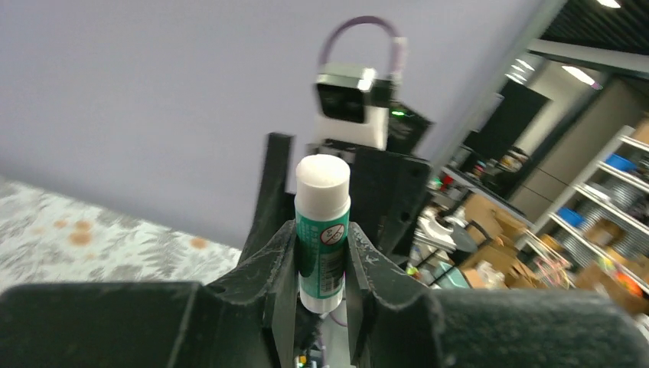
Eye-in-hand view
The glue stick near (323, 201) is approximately 1.8 cm in width.
